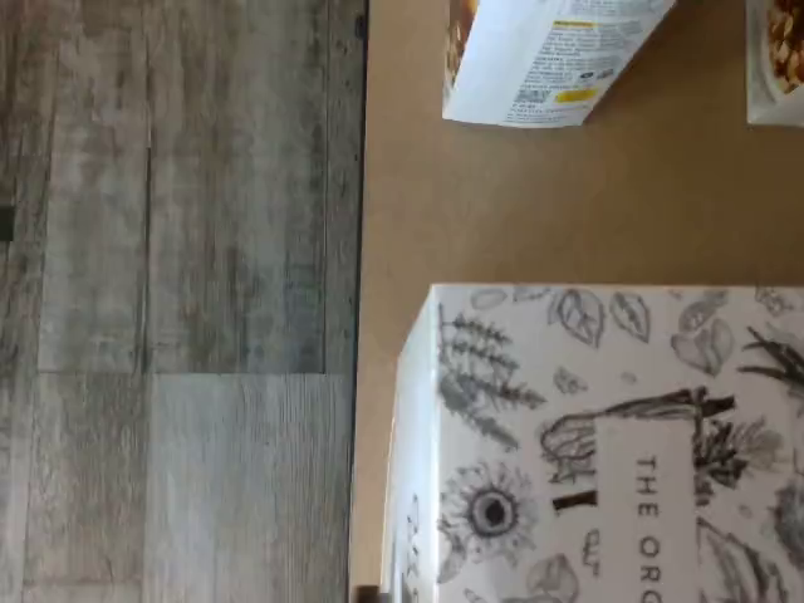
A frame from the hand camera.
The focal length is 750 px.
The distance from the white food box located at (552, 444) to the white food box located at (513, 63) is seventeen centimetres.
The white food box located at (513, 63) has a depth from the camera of twenty-five centimetres.
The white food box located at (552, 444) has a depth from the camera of eleven centimetres.
